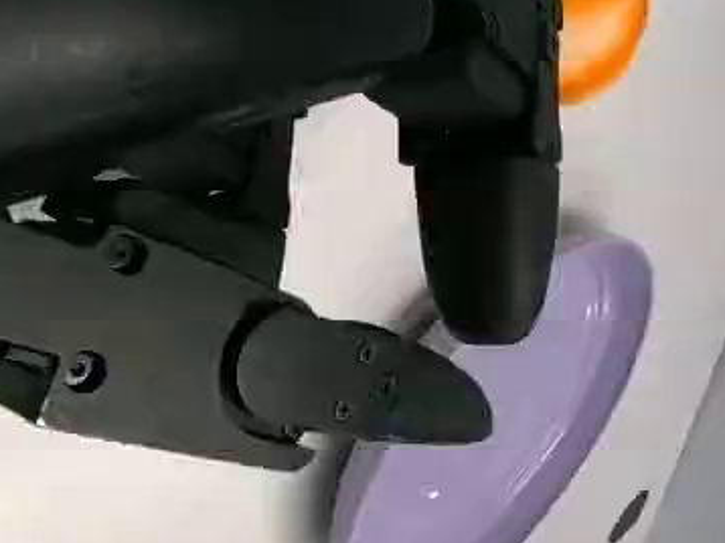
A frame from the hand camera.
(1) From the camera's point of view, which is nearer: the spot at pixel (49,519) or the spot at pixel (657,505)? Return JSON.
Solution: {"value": "spot at pixel (49,519)"}
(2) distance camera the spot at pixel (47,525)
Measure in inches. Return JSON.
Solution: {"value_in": 8.5}
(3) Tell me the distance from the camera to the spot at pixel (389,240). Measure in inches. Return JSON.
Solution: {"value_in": 10.1}
